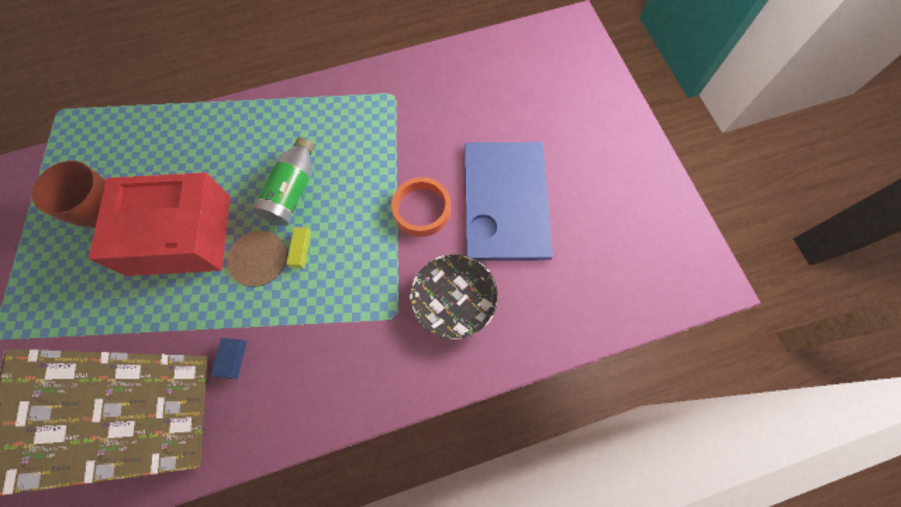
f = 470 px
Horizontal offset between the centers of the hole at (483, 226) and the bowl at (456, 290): 0.12m
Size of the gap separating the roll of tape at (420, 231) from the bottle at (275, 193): 0.14m
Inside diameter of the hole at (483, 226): 0.04m
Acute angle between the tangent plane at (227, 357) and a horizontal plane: 1 deg
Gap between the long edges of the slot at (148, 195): 0.04m
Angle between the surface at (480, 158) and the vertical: 90 deg
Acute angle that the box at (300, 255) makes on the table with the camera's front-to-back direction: 5 deg
